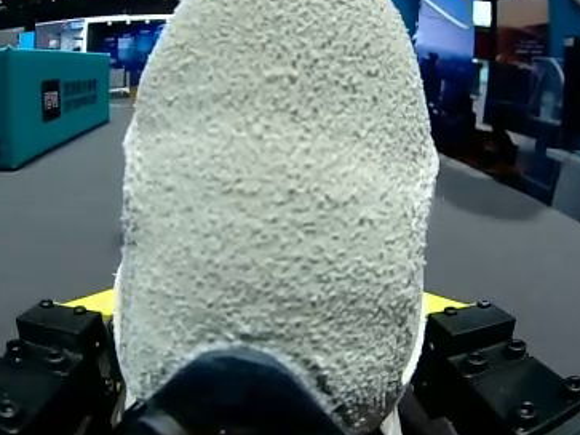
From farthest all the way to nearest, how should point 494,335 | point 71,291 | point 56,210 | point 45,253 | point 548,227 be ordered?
point 548,227 > point 56,210 > point 45,253 > point 71,291 > point 494,335

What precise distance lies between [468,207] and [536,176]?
2266 mm

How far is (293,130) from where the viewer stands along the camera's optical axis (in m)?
0.051

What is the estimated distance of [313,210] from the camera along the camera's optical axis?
0.171 feet

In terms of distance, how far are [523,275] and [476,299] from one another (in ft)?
0.183

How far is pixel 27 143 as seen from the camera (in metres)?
0.312

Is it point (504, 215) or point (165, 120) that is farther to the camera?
point (504, 215)

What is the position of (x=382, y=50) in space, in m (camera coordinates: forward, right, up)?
(0.052, 0.016, 0.028)

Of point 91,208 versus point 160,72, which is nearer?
point 160,72

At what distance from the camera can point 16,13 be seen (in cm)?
343.1

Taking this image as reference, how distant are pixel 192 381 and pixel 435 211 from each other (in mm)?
284

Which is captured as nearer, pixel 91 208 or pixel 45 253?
pixel 45 253

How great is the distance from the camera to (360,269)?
54 mm

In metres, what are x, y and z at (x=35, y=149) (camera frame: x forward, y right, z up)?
(0.333, -0.321, 0.073)

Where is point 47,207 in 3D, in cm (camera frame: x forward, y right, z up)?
(23.0, -20.2, 0.1)

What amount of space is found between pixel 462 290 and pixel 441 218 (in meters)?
0.110

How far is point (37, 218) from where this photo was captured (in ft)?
0.686

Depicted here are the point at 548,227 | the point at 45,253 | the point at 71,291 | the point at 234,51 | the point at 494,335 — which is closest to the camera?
the point at 234,51

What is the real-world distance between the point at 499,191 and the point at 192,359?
16.30 inches

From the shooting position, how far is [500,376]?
5.5 cm

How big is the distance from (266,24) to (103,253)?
0.607 feet

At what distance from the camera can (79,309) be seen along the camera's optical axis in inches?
2.88

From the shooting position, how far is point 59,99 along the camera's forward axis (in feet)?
1.251
